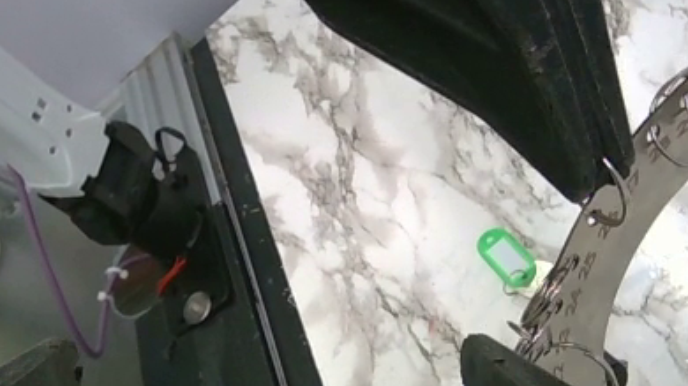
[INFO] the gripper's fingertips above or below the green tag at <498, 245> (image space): Below
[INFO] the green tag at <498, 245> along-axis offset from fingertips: 21 centimetres
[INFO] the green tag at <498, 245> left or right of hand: Right
